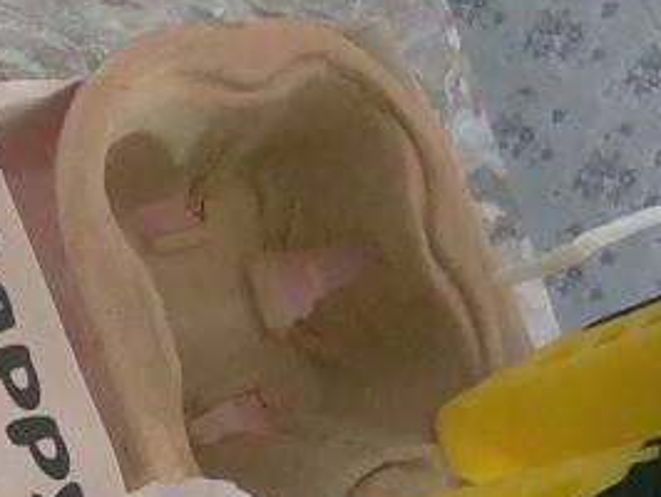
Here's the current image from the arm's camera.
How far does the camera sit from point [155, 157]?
The camera is 19.3 centimetres from point [155, 157].

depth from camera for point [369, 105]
Its depth is about 21.8 centimetres.

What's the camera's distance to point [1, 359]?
I'd estimate 16.9 centimetres.

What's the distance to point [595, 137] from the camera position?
The camera is 77.4 centimetres from point [595, 137].

